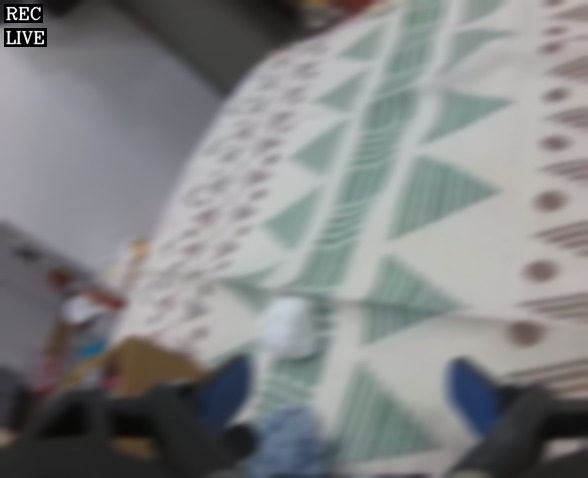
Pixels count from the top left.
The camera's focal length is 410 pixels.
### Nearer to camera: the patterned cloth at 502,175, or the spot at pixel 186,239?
patterned cloth at 502,175

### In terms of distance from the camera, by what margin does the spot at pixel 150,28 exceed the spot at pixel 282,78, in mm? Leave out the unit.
900

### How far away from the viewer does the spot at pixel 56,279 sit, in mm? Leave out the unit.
2165

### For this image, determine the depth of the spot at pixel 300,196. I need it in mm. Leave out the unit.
407

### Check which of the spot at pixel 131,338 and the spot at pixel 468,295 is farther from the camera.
spot at pixel 131,338

